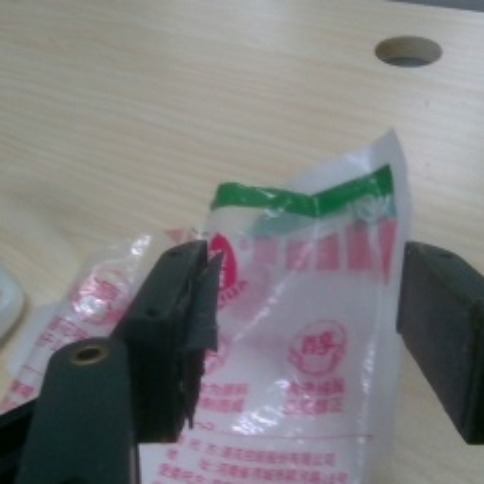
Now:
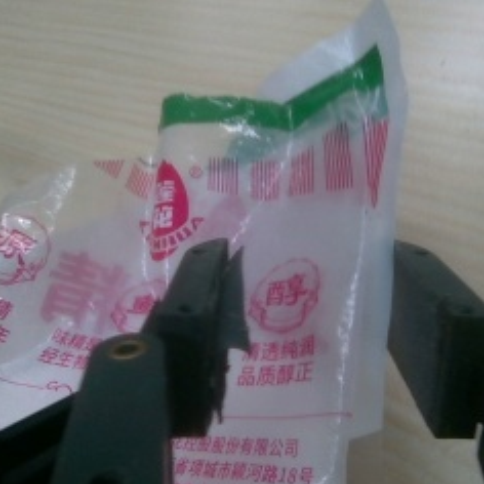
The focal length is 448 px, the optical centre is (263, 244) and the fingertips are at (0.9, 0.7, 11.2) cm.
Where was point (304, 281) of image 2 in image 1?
[333, 337]
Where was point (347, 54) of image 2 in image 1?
[365, 166]
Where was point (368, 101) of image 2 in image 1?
[380, 204]
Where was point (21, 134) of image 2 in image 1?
[63, 188]
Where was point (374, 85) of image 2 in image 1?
[385, 192]
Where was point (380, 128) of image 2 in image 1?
[390, 226]
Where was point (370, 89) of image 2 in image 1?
[382, 195]
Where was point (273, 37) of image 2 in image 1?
[289, 127]
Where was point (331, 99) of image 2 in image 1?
[351, 199]
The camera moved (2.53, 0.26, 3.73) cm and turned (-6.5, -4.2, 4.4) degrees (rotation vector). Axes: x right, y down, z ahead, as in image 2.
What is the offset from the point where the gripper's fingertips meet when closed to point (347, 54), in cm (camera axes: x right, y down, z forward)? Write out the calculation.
In image 1: (365, 166)
Lens distortion: small
With the camera's turn undone = (365, 166) rotated by (6.5, 4.2, -4.4) degrees = (395, 101)
Parallax in x = 395 - 347 = 48 px
Pixels from centre = 395 - 263 = 132 px
Depth = (focal length * move right - pixels from centre * move ahead) / parallax = (448 * 2.53 - 132 * 3.73) / 48 = (1133.44 - 492.36) / 48 = 641.08 / 48 = 13.4 cm
Right of the camera = (x - centre x) * depth / focal length = (347 - 263) * 13.4 / 448 = 2.5 cm
Down from the camera = (y - centre y) * depth / focal length = (54 - 244) * 13.4 / 448 = -5.7 cm
Offset = (right, down, depth) - fingertips = (2.5, -5.7, 13.4) - (0.9, 0.7, 11.2) = (1.6, -6.4, 2.2) cm
If I closed now, would that point be between the fingertips? no
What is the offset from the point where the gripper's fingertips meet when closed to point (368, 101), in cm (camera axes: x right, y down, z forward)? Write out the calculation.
In image 1: (380, 204)
Lens distortion: small
With the camera's turn undone = (380, 204) rotated by (6.5, 4.2, -4.4) degrees = (413, 140)
Parallax in x = 413 - 368 = 45 px
Pixels from centre = 413 - 263 = 150 px
Depth = (focal length * move right - pixels from centre * move ahead) / parallax = (448 * 2.53 - 150 * 3.73) / 45 = (1133.44 - 559.5) / 45 = 573.94 / 45 = 12.8 cm
Right of the camera = (x - centre x) * depth / focal length = (368 - 263) * 12.8 / 448 = 3.0 cm
Down from the camera = (y - centre y) * depth / focal length = (101 - 244) * 12.8 / 448 = -4.1 cm
Offset = (right, down, depth) - fingertips = (3.0, -4.1, 12.8) - (0.9, 0.7, 11.2) = (2.1, -4.8, 1.6) cm
If I closed now, would that point be between the fingertips? no
